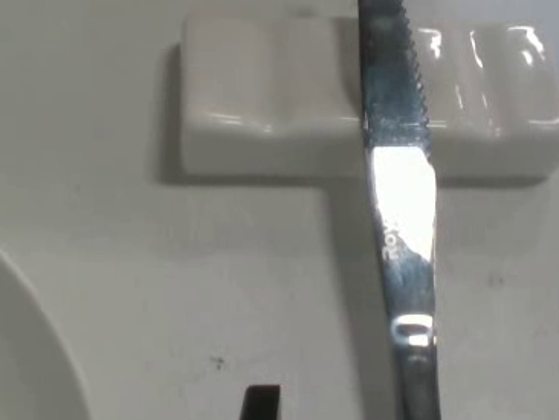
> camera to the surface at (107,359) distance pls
Estimated at 224 millimetres.
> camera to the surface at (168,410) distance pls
Estimated at 220 millimetres.
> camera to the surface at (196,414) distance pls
Estimated at 221 millimetres.
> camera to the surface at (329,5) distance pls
Estimated at 279 millimetres.
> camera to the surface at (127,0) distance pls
Estimated at 271 millimetres.
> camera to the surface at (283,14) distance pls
Estimated at 275 millimetres.
